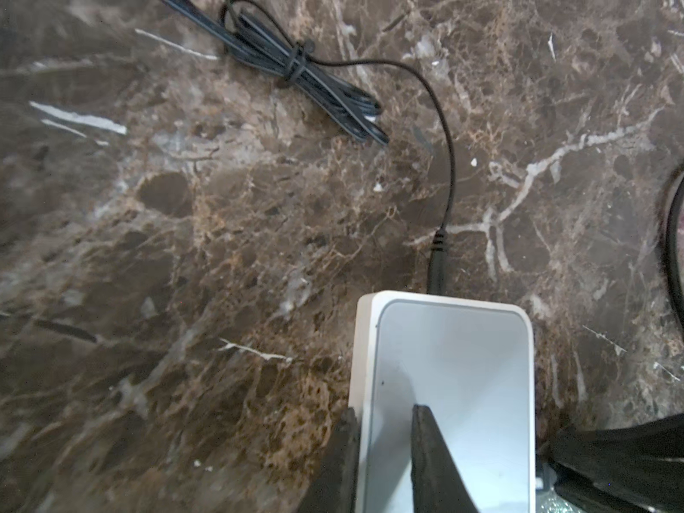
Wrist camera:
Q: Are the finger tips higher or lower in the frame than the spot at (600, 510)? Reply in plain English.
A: In the frame, the finger tips appear higher than the spot at (600, 510).
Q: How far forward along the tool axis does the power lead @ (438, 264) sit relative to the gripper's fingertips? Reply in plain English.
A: It's 5.7 cm.
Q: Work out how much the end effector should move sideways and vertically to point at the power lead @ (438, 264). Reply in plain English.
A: The offset is 2.7 cm right and 2.6 cm up.
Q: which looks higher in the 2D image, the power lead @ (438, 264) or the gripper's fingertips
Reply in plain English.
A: In the 2D image, the power lead @ (438, 264) appears higher than the gripper's fingertips.
